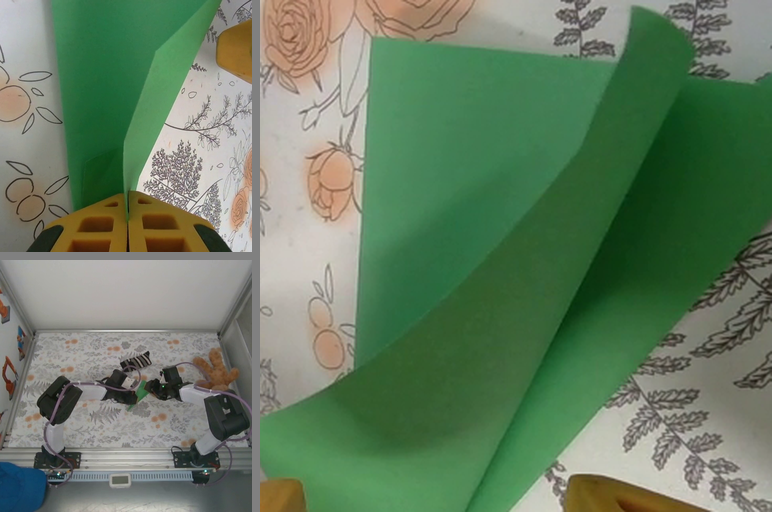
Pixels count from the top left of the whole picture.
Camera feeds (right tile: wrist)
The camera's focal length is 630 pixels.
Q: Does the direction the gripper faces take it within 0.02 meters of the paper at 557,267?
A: nope
